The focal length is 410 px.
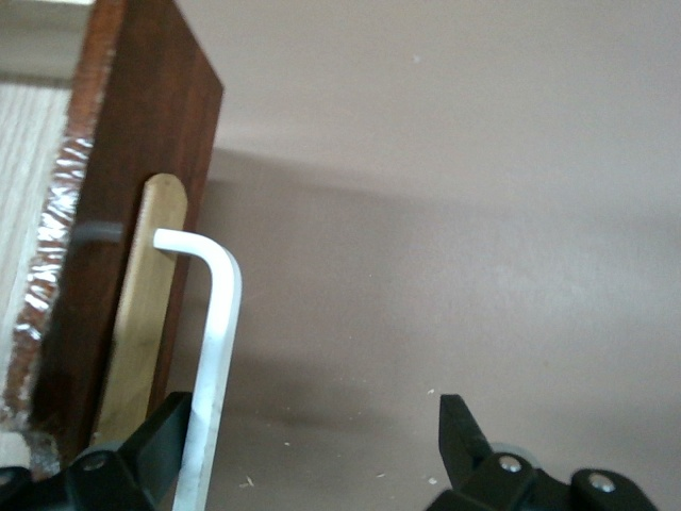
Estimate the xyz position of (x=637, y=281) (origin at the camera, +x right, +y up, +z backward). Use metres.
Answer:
(0.195, -0.014, -0.271)

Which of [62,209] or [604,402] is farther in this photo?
[604,402]

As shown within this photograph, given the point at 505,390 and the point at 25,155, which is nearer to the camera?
the point at 25,155

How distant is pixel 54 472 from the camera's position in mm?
126

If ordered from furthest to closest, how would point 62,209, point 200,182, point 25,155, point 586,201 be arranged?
point 586,201
point 25,155
point 200,182
point 62,209

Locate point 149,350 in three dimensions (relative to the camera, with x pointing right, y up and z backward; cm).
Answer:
(-7.7, -3.6, -16.2)

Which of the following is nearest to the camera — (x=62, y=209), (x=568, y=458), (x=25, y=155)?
(x=62, y=209)

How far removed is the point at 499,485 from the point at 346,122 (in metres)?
0.262

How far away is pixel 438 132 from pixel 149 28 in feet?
0.676

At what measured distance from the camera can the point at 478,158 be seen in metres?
0.293

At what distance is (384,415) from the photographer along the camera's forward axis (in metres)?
0.274

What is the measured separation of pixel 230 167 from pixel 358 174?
96 millimetres

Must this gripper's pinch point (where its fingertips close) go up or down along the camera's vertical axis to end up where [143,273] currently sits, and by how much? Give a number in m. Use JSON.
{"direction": "up", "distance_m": 0.057}

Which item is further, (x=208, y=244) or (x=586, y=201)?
(x=586, y=201)

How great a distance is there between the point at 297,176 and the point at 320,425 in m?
0.176

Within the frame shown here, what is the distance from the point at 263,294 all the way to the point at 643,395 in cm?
25.8

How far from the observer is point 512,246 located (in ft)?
0.926

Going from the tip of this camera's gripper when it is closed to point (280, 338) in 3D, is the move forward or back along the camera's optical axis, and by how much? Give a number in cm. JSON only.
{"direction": "forward", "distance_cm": 12.3}

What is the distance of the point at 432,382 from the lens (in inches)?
10.79

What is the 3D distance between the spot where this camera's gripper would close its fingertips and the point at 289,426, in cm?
12.7

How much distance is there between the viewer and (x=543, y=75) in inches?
11.70

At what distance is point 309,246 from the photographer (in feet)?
0.967

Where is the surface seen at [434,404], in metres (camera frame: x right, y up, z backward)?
(0.060, -0.095, -0.272)

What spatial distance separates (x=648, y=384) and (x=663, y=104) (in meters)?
0.192

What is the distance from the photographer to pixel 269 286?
293 mm

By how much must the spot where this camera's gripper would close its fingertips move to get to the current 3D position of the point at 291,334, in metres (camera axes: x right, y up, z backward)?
(-0.026, 0.010, -0.123)

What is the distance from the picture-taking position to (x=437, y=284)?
283 mm
